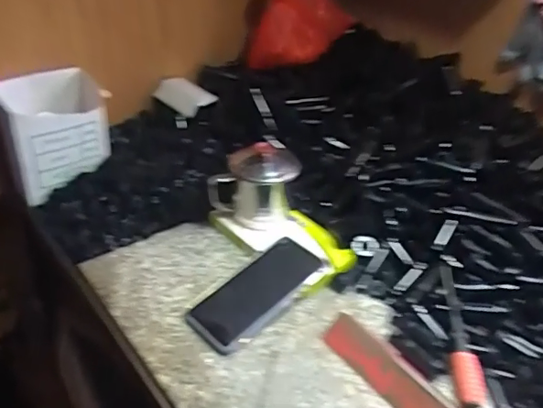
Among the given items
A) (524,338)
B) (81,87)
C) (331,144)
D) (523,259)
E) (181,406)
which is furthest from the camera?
(331,144)

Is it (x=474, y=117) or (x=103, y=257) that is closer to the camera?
(x=103, y=257)

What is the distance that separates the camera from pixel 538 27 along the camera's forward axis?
0.680 meters

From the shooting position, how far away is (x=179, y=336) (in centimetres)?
55.0

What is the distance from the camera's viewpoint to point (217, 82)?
86.9 cm

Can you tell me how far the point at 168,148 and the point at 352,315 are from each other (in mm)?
359

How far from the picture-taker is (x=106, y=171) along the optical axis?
734 mm

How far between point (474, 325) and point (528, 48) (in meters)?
0.397

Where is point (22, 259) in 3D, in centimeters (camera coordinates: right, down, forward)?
(-52.5, 11.6, 110.3)

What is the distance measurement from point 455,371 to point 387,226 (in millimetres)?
204

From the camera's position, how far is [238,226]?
0.681 meters

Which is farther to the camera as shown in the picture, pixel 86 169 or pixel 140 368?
pixel 86 169

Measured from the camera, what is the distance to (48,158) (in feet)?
2.290

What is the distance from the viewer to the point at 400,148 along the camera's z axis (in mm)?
730

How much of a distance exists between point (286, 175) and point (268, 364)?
223 mm

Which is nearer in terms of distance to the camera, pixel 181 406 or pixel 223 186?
pixel 181 406

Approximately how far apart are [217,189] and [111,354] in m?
0.514

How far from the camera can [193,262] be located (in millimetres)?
645

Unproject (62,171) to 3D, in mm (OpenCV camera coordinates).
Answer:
(-288, -44, 724)

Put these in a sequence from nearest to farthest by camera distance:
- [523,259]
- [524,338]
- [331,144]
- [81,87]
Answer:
1. [524,338]
2. [523,259]
3. [81,87]
4. [331,144]

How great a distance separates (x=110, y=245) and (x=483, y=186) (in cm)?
48.0

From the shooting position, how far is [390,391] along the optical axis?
506 millimetres

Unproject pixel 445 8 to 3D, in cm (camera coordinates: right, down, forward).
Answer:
(25.5, -28.6, 77.1)
